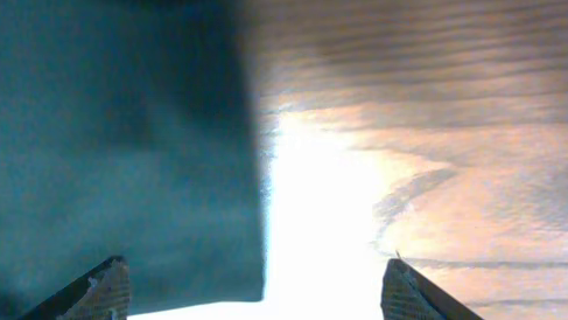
### Depth reading at the black fabric @ [71, 157] in millimeters? Return JSON.
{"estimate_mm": 166}

### Left or right of the claw is the black fabric @ [71, 157]? Return JSON.
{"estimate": "left"}

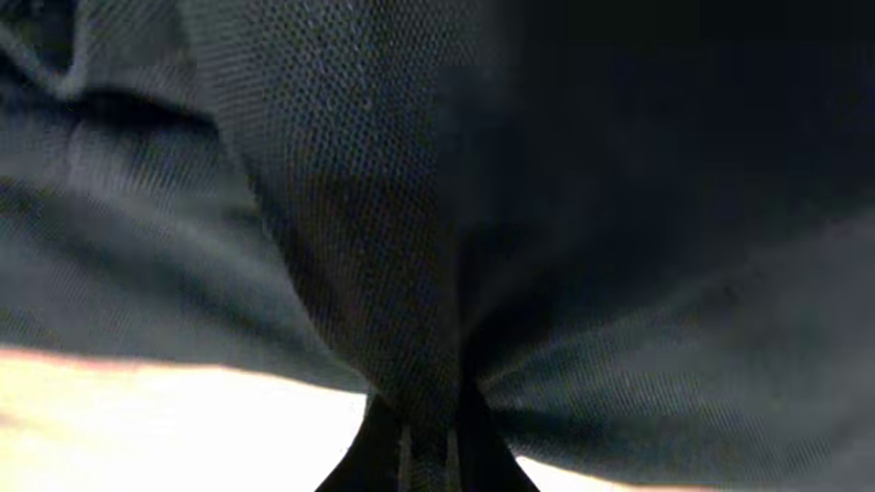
### Depth reading at the black garment @ [563, 198] in millimeters? Return JSON.
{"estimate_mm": 89}

### Left or right of the claw is the black garment @ [563, 198]? Return JSON.
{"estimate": "right"}

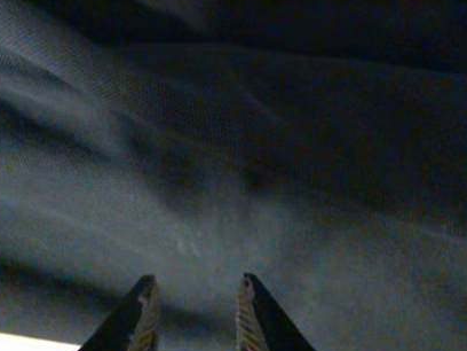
### Depth reading at the black fabric @ [198, 123] in millimeters? Return JSON.
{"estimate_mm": 113}

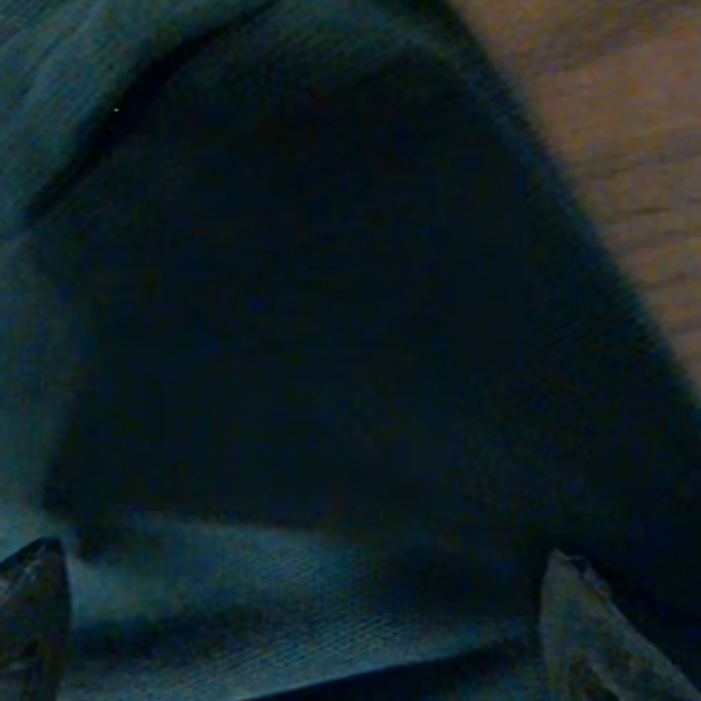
### Depth reading at the cloth @ [193, 317] in millimeters? Return JSON.
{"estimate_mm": 94}

